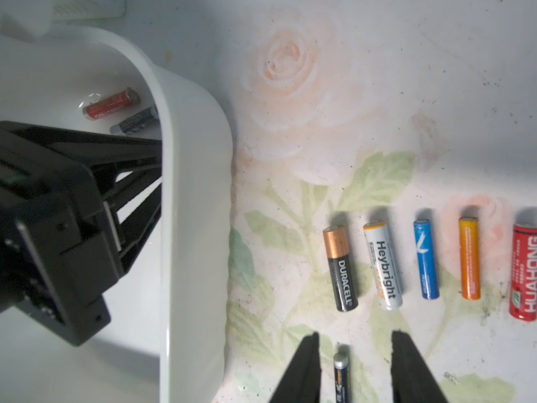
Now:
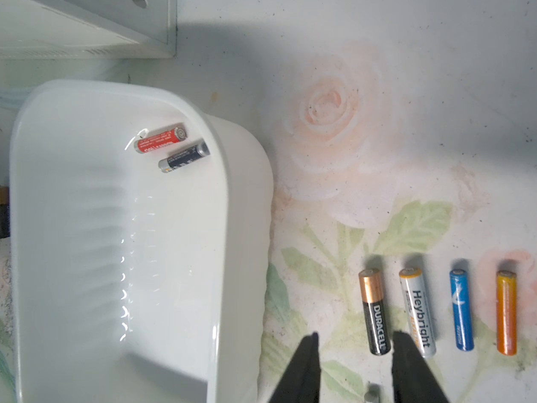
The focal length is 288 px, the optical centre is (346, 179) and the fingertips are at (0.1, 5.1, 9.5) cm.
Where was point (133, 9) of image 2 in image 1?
out of view
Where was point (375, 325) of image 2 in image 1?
[340, 281]
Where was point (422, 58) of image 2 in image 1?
[379, 4]
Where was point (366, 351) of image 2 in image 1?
[333, 311]
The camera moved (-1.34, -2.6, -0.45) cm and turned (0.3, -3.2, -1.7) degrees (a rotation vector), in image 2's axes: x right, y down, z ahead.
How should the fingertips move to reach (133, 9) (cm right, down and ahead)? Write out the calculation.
In image 1: out of view, so can't triangulate
Estimated depth ≈ 18.9 cm
Right of the camera ≈ -14.0 cm
Down from the camera ≈ -10.4 cm
Offset = (right, down, depth) − fingertips = (-14.0, -10.4, 18.9) − (0.1, 5.1, 9.5) = (-14.1, -15.5, 9.4) cm
Between the fingers? no
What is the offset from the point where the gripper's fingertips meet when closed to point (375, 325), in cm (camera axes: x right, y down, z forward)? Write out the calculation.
In image 1: (340, 281)
Lens distortion: small, but non-square pixels can throw off triangulation
Estimated depth ≈ 17.8 cm
Right of the camera ≈ 1.8 cm
Down from the camera ≈ 8.4 cm
Offset = (right, down, depth) − fingertips = (1.8, 8.4, 17.8) − (0.1, 5.1, 9.5) = (1.7, 3.3, 8.3) cm
Between the fingers? no
